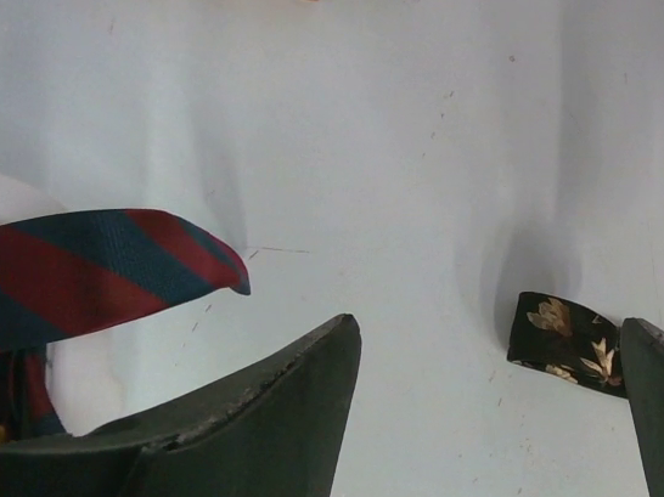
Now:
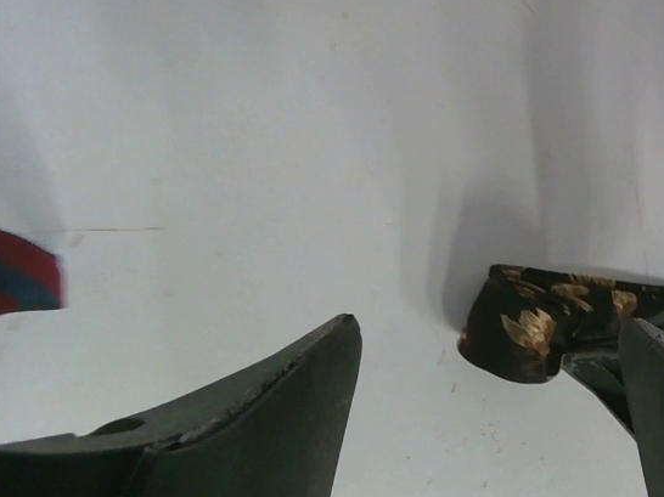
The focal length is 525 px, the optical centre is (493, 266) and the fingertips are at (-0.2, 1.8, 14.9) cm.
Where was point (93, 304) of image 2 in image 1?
[257, 300]
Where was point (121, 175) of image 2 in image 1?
[287, 213]
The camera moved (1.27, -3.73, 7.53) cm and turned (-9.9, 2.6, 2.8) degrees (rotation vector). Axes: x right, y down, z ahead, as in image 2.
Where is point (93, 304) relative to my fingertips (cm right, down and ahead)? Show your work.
In image 1: (257, 300)
Lens distortion: small
Without the rotation = (257, 300) rotated by (9.9, -2.6, -2.8) degrees = (227, 221)
Shift in x = 227 − 93 = 134 px
Pixels from centre = 227 − 493 = -266 px
Depth = (focal length × move right − pixels from centre × move ahead) ÷ shift = (525 × 1.27 − (-266) × 7.53) ÷ 134 = (666.75 − (-2002.98)) ÷ 134 = 2669.73 ÷ 134 = 19.9 cm
Right of the camera ≈ -15.4 cm
Down from the camera ≈ 1.5 cm
Offset = (right, down, depth) − fingertips = (-15.4, 1.5, 19.9) − (-0.2, 1.8, 14.9) = (-15.2, -0.3, 5.0) cm
Between the fingers? no
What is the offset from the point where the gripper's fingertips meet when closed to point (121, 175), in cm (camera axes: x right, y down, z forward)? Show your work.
In image 1: (287, 213)
Lens distortion: small
Without the rotation = (287, 213) rotated by (9.9, -2.6, -2.8) degrees = (247, 128)
Shift in x = 247 − 121 = 126 px
Pixels from centre = 247 − 493 = -246 px
Depth = (focal length × move right − pixels from centre × move ahead) ÷ shift = (525 × 1.27 − (-246) × 7.53) ÷ 126 = (666.75 − (-1852.38)) ÷ 126 = 2519.13 ÷ 126 = 20.0 cm
Right of the camera ≈ -14.4 cm
Down from the camera ≈ -3.5 cm
Offset = (right, down, depth) − fingertips = (-14.4, -3.5, 20.0) − (-0.2, 1.8, 14.9) = (-14.2, -5.3, 5.1) cm
Between the fingers? no
